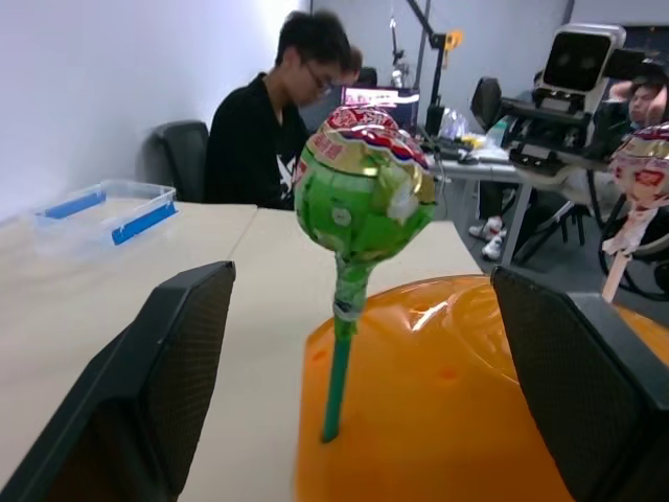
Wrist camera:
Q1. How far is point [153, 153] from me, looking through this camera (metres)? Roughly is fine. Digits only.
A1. 0.90

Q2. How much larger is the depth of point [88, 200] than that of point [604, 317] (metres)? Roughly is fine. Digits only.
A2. 0.63

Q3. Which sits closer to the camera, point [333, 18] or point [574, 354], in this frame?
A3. point [574, 354]

